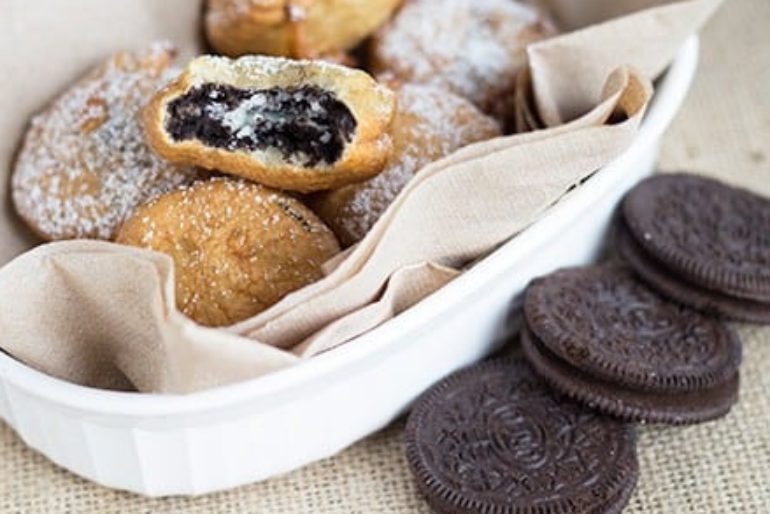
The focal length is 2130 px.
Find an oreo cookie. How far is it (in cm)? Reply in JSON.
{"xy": [628, 348], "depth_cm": 45.0}
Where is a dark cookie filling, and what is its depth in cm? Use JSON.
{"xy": [265, 121], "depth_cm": 44.4}
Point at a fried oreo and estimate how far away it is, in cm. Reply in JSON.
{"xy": [274, 121], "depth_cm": 44.4}
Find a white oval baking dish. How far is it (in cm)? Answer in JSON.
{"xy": [309, 386], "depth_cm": 42.7}
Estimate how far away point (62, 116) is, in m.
0.485
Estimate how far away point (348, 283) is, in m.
0.424
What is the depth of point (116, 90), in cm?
48.3
